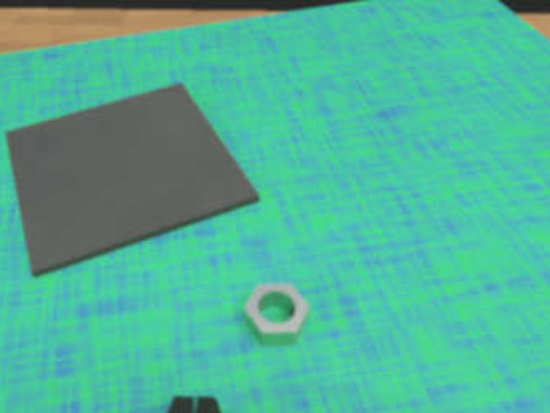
Work out how far the spot at (293, 127) is from the tile seen at (121, 176). (in centimetres) Tell me briefly.
Answer:
Looks like 7.5 cm.
closest to cam between the nut seen at (278, 300) and the tile seen at (121, 176)? Tell me briefly.
Answer:
The nearer one is the nut.
What's the range from the camera to the spot at (189, 219)? (in centimetres) Tell me briefly.
Answer:
It's about 16.4 cm away.
What's the camera's distance to the spot at (224, 72)? (in centimetres) Tell me briefly.
Answer:
23.5 cm.
What depth does the camera see the spot at (305, 29) at? (in centimetres) Tell me briefly.
Answer:
26.6 cm.
